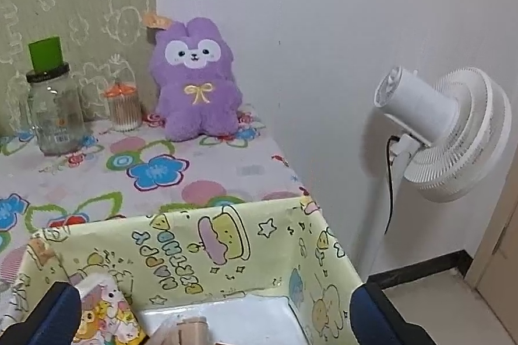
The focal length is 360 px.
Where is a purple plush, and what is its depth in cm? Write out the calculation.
Location: (197, 81)
Endpoints: (155, 84), (233, 74)
Size in pixels = sqrt((233 - 155)^2 + (84 - 74)^2) = 79 px
Actual size: about 12.9 cm
Depth = focal length * actual size / size in pixels = 360 * 12.9 / 79 = 58.8 cm
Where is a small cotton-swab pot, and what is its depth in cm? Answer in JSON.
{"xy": [124, 107], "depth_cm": 58.8}
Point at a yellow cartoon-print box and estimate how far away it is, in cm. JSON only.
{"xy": [218, 250], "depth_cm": 24.6}
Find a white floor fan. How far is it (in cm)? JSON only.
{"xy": [445, 133], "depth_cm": 57.0}
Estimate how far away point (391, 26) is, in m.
0.65
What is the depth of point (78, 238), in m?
0.23
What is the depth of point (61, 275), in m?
0.23
